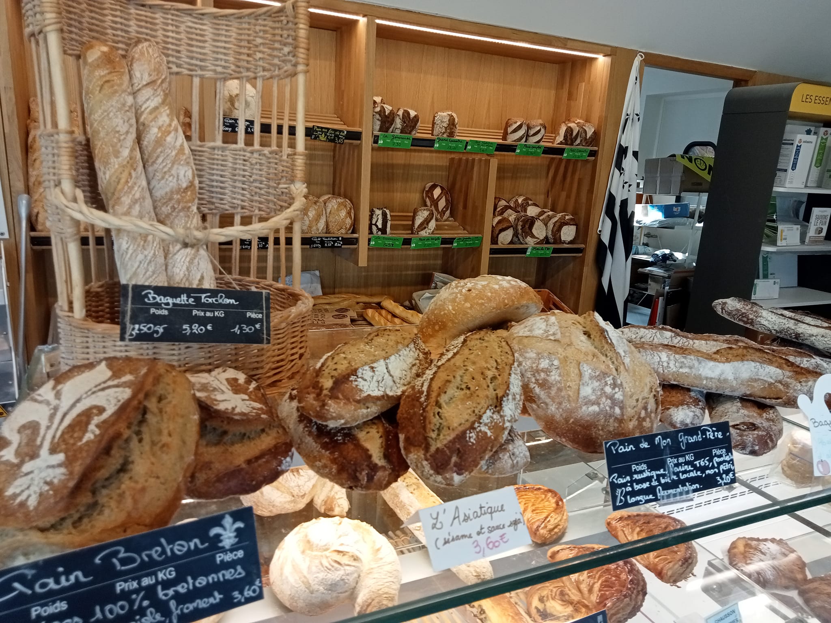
Q1. Does the flour-dusted bread loaf at column 167, row 165 appear closer to the camera than the scored round loaf at column 584, row 379 in this picture? Return a boolean.
A1. False

Q2. what depth is the round sourdough loaf at column 461, row 408 at
In cm, please.
A2. It's 85.2 centimeters away.

Q3. What distance is the long baguette at column 730, row 372 from the camera at? In cm, please.
A3. About 108.5 centimeters.

Q4. For this image, is the seeded bread loaf at column 362, row 377 less than 150 centimeters away from the camera? Return a boolean.
A4. True

Q5. Please compare the spot at column 478, row 313 and the spot at column 240, row 482 and say which is nearer to the camera.
A5. Pretty sure it's the spot at column 240, row 482.

Q6. Estimate the camera's range to the spot at column 26, row 440. In cm, please.
A6. 73.1 centimeters, roughly.

Q7. Quick one: depth of the spot at column 562, row 500? In cm, please.
A7. 105.1 centimeters, roughly.

